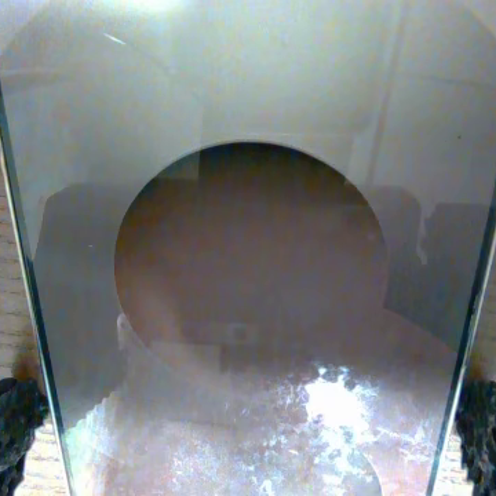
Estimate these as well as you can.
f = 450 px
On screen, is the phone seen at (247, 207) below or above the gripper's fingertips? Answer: above
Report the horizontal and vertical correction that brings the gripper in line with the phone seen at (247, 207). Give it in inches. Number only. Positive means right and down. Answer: 0.0, -1.8
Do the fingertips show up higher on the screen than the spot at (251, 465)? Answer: yes
